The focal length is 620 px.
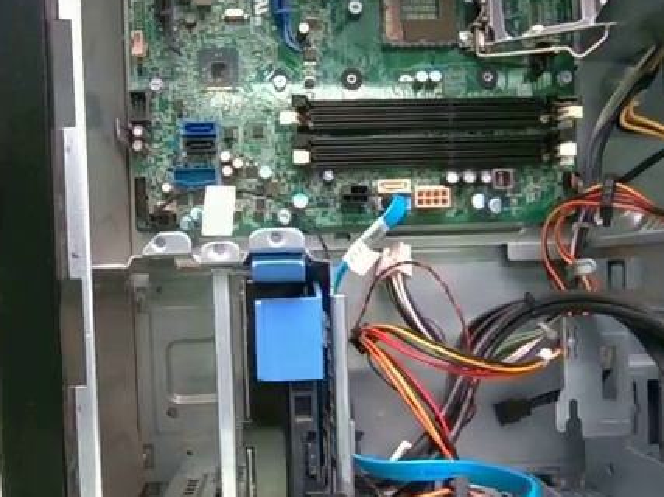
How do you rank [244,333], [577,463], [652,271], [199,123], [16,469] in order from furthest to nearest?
[577,463] > [199,123] > [652,271] > [244,333] > [16,469]

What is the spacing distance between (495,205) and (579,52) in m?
0.095

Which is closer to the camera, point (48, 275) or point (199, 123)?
point (48, 275)

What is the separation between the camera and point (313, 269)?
0.203 m

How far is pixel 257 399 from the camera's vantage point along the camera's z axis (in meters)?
0.195

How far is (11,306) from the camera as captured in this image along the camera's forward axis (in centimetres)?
17.1

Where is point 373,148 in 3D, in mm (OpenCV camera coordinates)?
(22, -53, 336)

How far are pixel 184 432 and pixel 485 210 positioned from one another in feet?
0.687

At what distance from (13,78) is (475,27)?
0.825ft

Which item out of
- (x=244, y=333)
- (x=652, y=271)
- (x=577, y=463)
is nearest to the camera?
(x=244, y=333)

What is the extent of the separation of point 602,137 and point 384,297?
0.147 metres

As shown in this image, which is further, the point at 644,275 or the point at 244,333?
the point at 644,275

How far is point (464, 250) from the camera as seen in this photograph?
354 millimetres

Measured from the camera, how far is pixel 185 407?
34.0 centimetres

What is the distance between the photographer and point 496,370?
0.282 m

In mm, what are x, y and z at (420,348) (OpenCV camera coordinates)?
(41, 46, 282)

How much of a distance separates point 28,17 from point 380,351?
0.199 meters

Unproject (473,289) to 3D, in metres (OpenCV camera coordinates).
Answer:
(0.081, 0.024, 0.354)

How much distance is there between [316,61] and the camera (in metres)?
0.341

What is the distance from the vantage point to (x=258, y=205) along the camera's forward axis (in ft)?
1.099

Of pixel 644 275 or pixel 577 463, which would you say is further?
pixel 577 463

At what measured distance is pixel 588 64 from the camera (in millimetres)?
364

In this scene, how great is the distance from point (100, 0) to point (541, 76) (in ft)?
0.770
